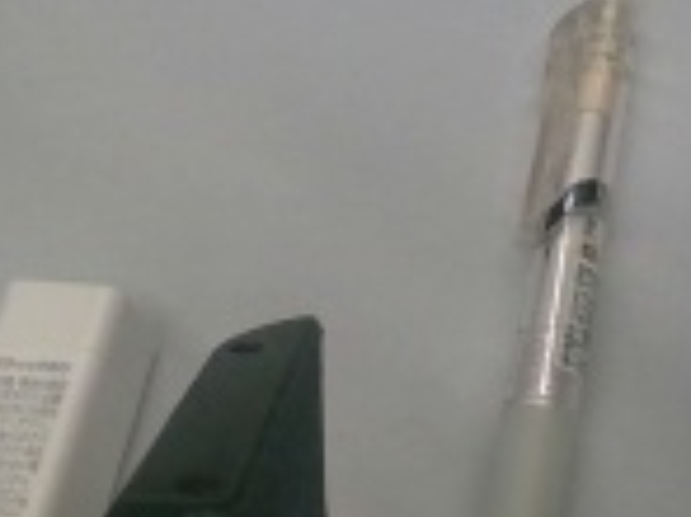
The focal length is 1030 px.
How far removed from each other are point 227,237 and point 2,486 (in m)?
0.06

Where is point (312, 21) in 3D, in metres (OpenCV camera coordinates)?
(-0.006, -0.048, 0.215)

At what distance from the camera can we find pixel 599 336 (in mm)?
167

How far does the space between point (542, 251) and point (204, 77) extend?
8.0cm

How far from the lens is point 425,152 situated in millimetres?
193

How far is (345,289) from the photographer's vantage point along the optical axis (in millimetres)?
179

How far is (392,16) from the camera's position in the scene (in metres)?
0.21

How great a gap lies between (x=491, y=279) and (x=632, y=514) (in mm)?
47

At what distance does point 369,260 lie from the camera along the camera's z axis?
18.2 centimetres

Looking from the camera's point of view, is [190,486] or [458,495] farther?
[458,495]

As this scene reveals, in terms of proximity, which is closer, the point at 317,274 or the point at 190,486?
the point at 190,486

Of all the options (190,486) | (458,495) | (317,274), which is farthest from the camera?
(317,274)

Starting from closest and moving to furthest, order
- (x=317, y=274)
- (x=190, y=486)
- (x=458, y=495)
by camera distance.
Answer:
(x=190, y=486) < (x=458, y=495) < (x=317, y=274)

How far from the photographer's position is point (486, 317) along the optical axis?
0.564ft

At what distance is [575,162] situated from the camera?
180 mm

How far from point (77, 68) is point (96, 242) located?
4.5 cm

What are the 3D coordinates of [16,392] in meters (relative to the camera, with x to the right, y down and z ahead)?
(-0.048, 0.020, 0.154)

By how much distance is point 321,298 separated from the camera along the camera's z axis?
0.18 metres

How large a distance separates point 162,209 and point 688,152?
0.10m

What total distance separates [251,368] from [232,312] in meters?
0.09

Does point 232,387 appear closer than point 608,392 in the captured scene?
Yes

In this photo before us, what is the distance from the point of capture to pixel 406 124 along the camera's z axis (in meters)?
0.20

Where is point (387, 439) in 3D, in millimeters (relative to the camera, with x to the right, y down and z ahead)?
(7, 29, 162)
